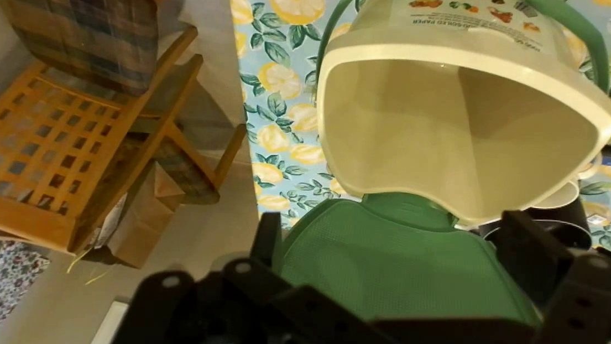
Question: Judging from the image, how far is the spot at pixel <209, 298> from the spot at pixel <360, 178> in inches? Format: JSON
Answer: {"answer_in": 14.1}

Question: Judging from the image, how far is the spot at pixel <438, 90> from the spot at pixel <189, 320> in inches? Format: JSON
Answer: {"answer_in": 19.5}

Question: Judging from the image, how far is the spot at pixel <262, 190> from the spot at pixel <144, 208> in inches? Format: JSON
Answer: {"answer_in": 29.1}

